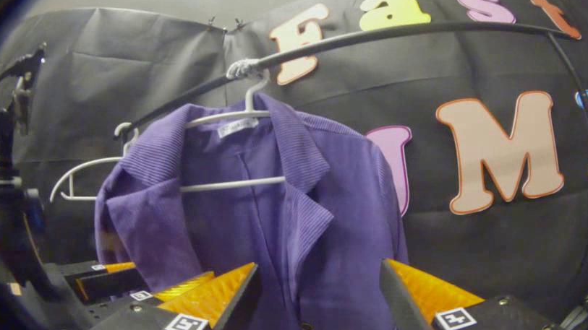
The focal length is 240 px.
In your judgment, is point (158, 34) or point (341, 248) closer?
point (341, 248)

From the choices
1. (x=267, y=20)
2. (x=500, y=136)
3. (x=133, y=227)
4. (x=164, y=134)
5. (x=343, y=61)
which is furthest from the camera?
(x=267, y=20)

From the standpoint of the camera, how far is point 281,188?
0.284 metres

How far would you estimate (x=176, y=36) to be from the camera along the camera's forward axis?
823 mm

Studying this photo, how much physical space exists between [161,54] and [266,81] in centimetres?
81.4

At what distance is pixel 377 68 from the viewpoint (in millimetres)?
629

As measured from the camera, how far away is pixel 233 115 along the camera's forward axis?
10.90 inches

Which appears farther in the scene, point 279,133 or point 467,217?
point 467,217

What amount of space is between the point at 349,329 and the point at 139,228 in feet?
0.975

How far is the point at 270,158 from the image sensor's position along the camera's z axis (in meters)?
0.290

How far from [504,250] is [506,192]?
0.169 meters

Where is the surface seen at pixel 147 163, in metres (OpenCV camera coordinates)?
(-0.143, -0.002, 0.195)

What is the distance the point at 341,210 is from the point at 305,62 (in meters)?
0.694

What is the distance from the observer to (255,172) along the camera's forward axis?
0.954ft

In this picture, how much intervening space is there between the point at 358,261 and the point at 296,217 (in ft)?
0.332

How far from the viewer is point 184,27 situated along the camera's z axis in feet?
2.837

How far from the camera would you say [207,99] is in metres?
0.725

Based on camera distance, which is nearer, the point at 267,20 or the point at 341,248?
the point at 341,248

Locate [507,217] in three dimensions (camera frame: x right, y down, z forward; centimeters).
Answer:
(51.0, 14.4, 36.8)

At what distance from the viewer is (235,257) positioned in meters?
0.270

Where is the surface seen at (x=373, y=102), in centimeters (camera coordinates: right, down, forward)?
(22.8, -21.0, 62.5)

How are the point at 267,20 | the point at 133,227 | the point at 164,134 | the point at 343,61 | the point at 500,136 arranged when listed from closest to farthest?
the point at 133,227 < the point at 164,134 < the point at 500,136 < the point at 343,61 < the point at 267,20

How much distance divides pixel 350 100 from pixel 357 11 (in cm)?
46.5
